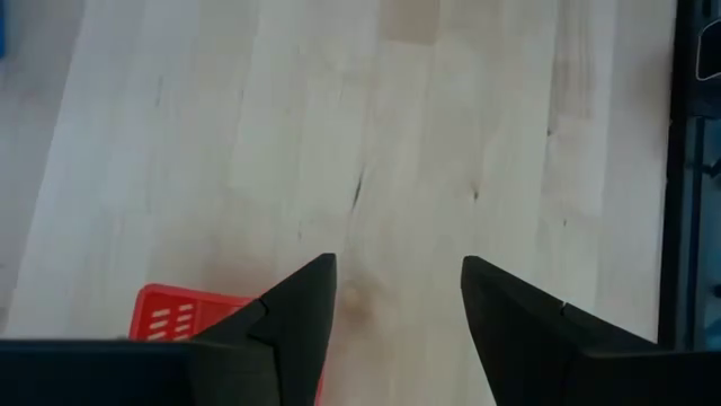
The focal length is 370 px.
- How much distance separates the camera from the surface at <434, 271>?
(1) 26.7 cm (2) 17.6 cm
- 1
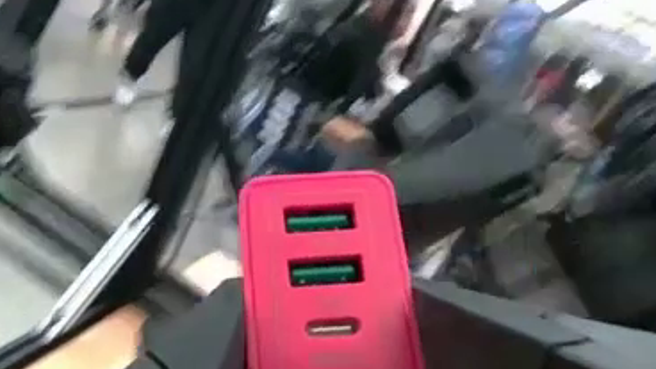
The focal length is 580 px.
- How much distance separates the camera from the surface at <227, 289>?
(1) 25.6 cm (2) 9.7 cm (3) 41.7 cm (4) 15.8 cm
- 2
